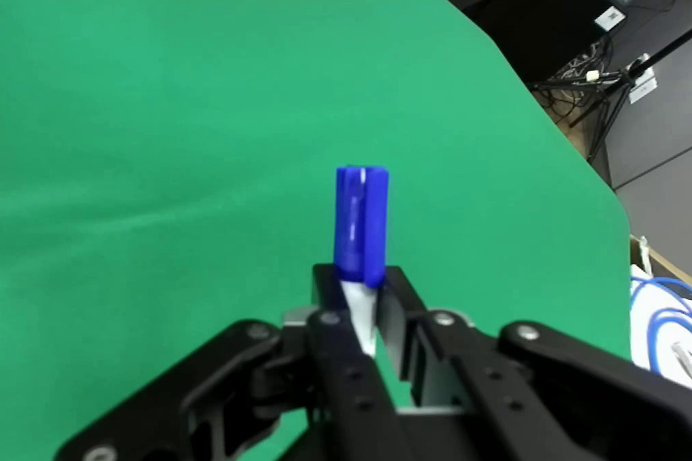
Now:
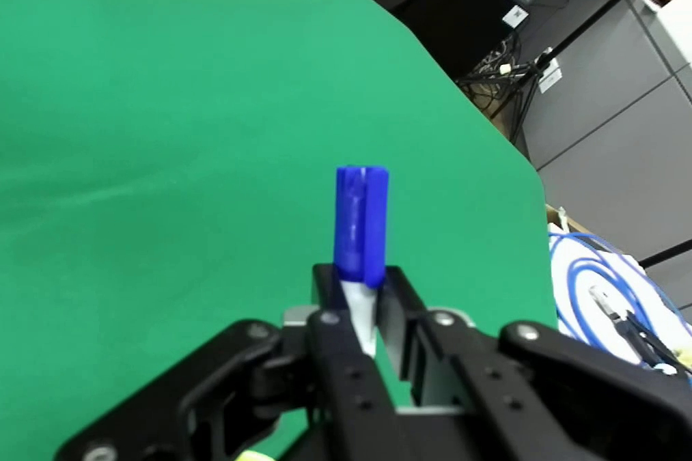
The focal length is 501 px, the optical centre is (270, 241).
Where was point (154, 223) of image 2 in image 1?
[194, 254]
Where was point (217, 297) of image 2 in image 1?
hidden
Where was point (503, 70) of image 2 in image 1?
[589, 76]
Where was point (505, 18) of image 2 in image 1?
[598, 20]
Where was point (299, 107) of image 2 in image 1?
[362, 126]
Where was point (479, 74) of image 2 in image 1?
[562, 80]
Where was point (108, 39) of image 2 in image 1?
[165, 47]
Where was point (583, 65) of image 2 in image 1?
[684, 75]
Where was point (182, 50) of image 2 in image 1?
[241, 60]
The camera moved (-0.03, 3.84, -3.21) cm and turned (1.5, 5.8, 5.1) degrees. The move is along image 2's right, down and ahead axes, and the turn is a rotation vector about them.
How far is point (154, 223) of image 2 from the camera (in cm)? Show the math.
Same point in image 1: (194, 254)
Lens distortion: small
Without the rotation = (194, 254) rotated by (-1.5, -5.8, -5.1) degrees = (143, 277)
Shift in y = 277 - 223 = 54 px
Pixels from centre = 277 - 241 = 36 px
Depth = (focal length * move down - pixels from centre * move ahead) / shift = (501 * 3.84 - 36 * (-3.21)) / 54 = (1923.84 - (-115.56)) / 54 = 2039.4 / 54 = 37.8 cm
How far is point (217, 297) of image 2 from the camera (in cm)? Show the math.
Same point in image 1: hidden, so can't triangulate
Estimated depth: about 37.6 cm
